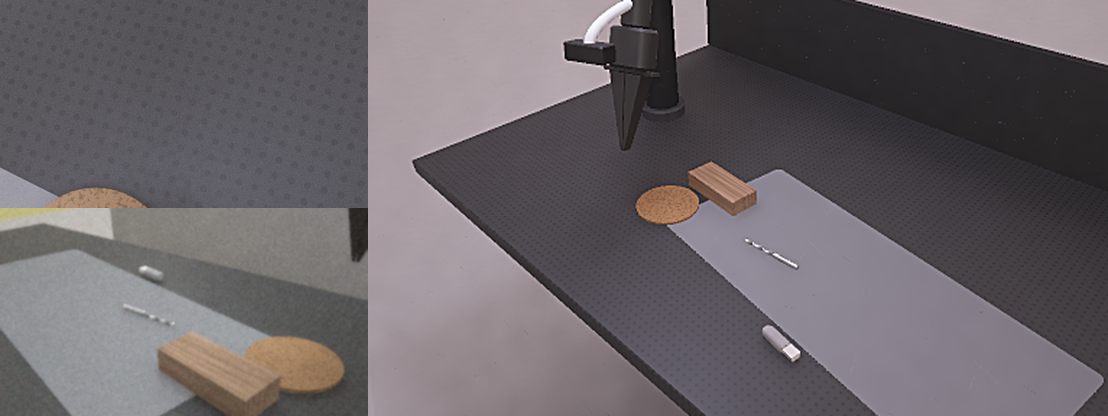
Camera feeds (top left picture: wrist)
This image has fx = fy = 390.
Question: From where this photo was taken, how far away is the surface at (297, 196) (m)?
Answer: Close to 0.255 meters.

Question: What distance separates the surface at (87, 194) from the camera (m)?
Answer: About 0.246 meters.

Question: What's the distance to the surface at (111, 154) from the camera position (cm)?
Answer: Roughly 25.5 centimeters from the viewpoint.

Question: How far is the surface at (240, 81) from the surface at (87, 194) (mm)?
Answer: I get 126 millimeters.

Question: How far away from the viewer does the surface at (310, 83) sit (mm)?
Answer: It's roughly 266 millimeters from the lens.

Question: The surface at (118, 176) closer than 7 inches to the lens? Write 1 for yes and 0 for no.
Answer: 0

